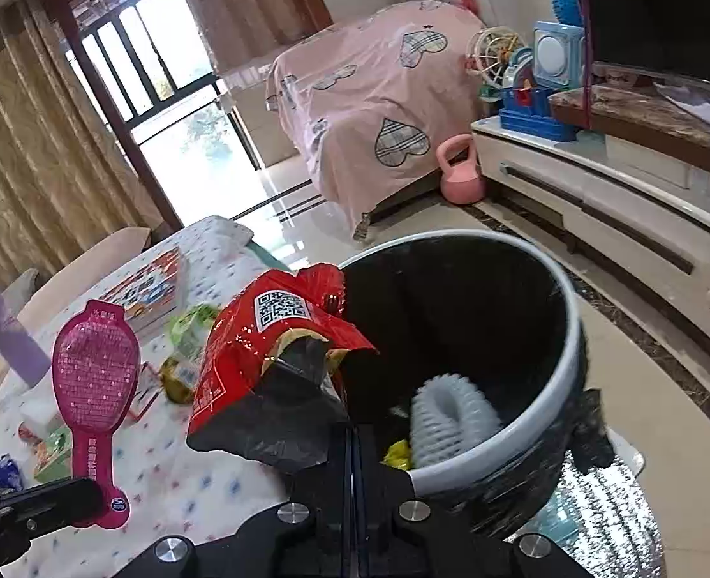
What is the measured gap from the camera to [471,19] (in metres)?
1.200

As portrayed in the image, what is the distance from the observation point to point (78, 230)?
2.004 metres

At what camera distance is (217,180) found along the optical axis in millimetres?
3546

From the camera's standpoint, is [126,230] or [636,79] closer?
[636,79]

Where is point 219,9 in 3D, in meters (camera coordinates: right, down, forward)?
(-1.141, -2.497, 2.657)

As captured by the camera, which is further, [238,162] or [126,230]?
[238,162]

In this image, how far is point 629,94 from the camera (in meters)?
0.668

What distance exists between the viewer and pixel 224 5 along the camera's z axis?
2.651m

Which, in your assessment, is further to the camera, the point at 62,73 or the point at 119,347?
the point at 62,73

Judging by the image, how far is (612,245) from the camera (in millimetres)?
779

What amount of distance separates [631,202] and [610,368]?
0.351 metres

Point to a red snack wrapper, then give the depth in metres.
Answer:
(267,367), 0.100 metres

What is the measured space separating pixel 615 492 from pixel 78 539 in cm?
52.6

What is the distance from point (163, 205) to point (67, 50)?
1.290m

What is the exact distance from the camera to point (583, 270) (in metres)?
0.933

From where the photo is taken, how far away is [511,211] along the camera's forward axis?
4.287 ft

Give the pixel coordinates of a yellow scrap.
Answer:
(398,453)

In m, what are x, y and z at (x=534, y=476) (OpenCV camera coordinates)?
(0.081, 0.081, 0.147)

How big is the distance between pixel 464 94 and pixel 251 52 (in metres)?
2.544
